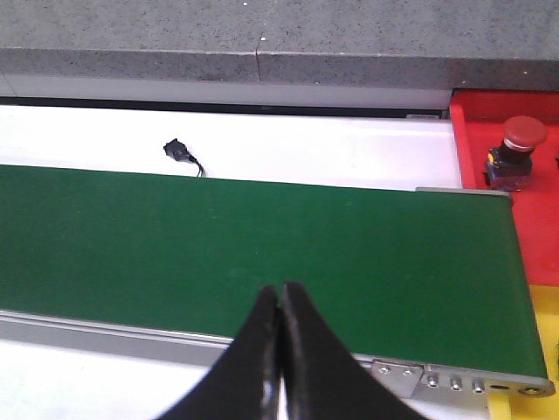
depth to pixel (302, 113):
0.554m
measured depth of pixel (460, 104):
0.490m
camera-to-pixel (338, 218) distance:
0.357m
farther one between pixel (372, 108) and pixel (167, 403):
Pixel (372, 108)
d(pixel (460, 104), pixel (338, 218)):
0.240m
